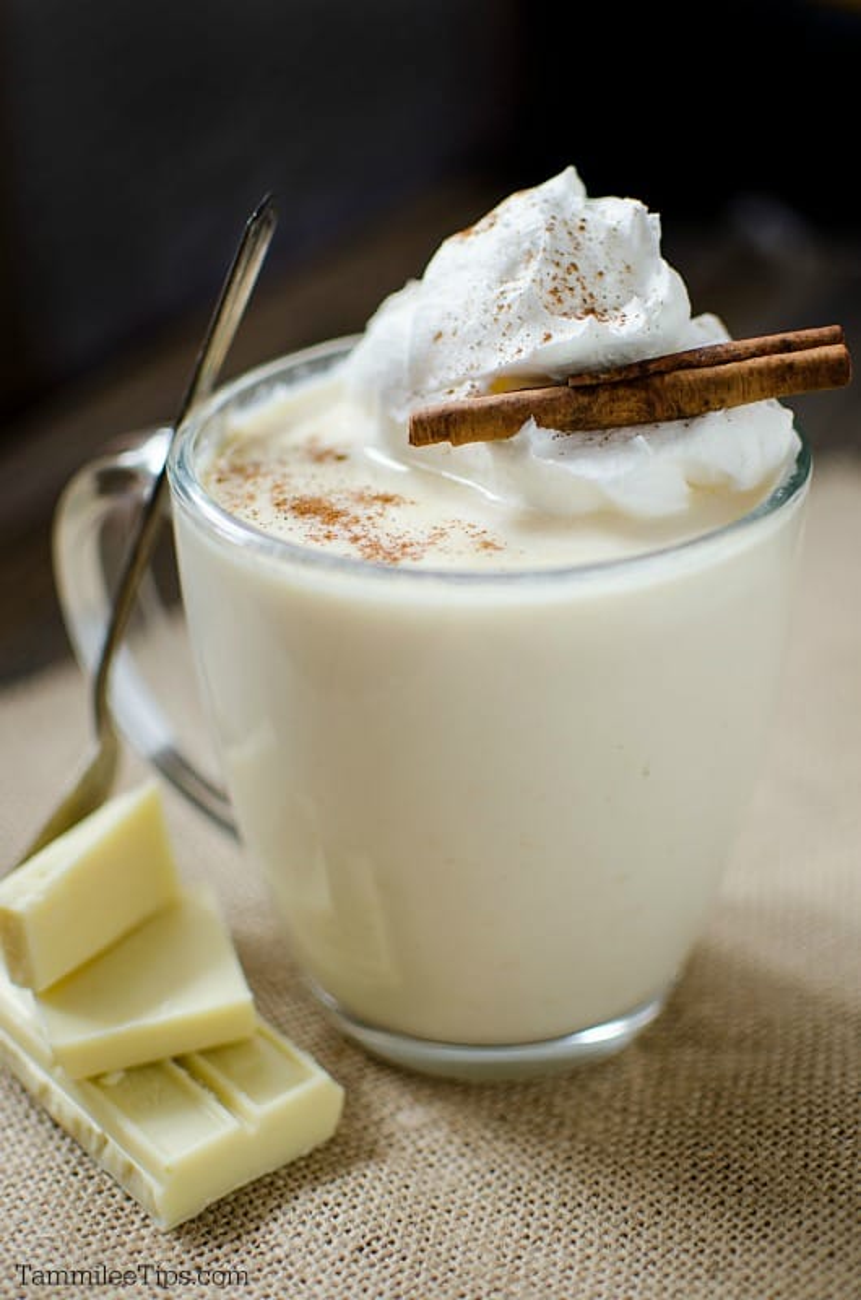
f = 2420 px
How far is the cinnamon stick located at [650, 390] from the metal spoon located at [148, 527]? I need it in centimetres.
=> 9 cm
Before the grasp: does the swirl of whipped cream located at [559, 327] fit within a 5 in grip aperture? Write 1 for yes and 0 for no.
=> 1
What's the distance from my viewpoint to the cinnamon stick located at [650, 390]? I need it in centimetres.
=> 33 cm
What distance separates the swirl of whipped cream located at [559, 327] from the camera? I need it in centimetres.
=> 33 cm
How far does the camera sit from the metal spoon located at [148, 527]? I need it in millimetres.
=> 376 mm
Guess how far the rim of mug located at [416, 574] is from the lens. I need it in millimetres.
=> 305 mm
